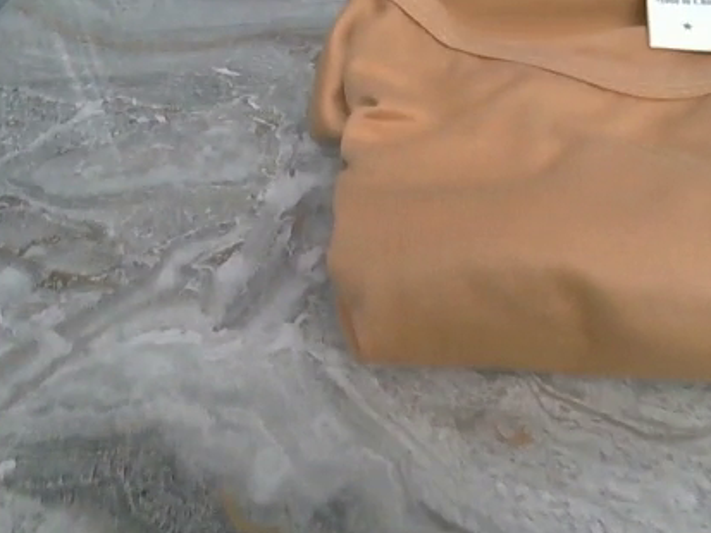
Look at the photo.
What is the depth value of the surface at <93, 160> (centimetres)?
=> 25.5 cm.
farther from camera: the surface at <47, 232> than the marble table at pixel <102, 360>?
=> Yes.
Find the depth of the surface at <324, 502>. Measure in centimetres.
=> 16.7 cm.
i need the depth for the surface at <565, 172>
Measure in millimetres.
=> 185 mm.
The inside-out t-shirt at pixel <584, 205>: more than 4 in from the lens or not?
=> Yes.
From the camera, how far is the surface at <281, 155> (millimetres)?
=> 255 mm.
